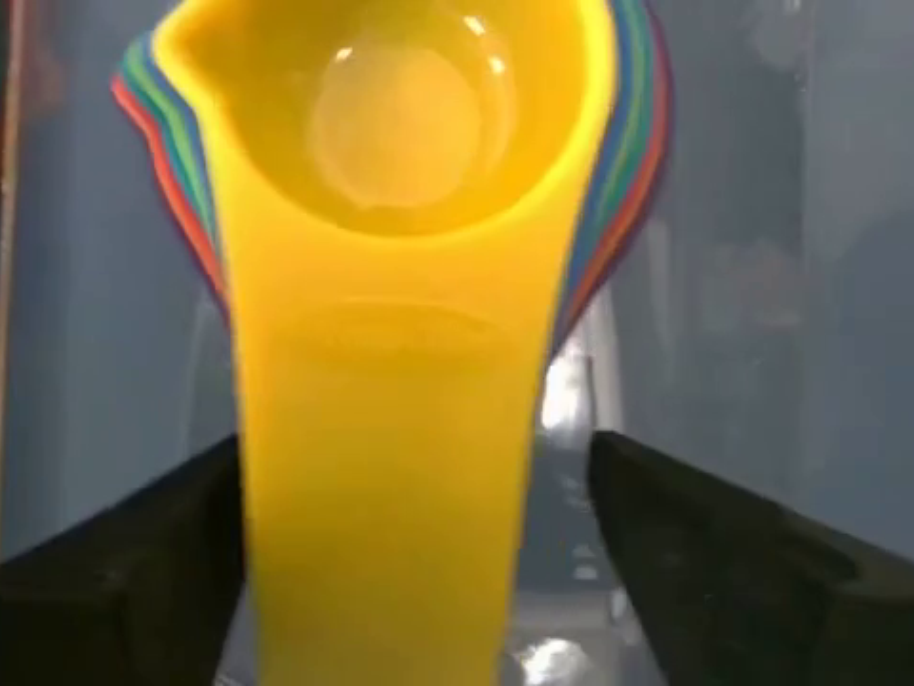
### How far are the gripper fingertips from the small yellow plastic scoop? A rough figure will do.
6 cm

